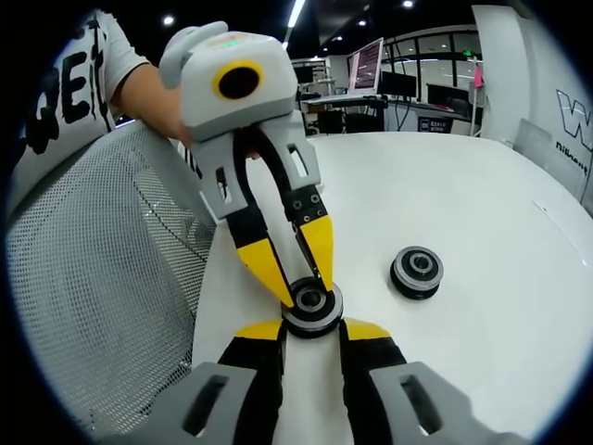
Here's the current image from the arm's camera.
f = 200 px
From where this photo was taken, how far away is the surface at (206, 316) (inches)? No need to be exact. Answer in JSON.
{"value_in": 6}
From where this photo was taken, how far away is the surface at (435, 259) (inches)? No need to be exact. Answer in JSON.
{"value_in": 5}
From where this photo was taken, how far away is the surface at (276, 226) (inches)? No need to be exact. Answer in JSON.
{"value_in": 9}
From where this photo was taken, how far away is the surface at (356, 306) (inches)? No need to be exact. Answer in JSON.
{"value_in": 5}
